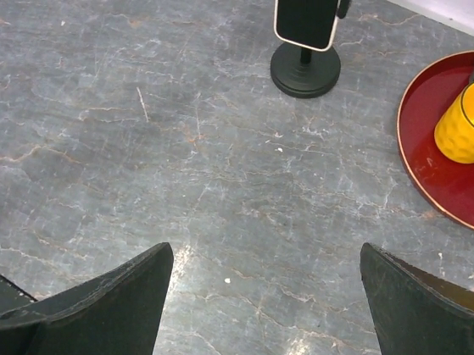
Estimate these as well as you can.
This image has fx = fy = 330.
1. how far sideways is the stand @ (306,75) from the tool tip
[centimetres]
Right: 6.2 cm
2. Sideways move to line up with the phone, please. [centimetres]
Right: 4.7 cm
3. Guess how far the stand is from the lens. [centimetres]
51.4 cm
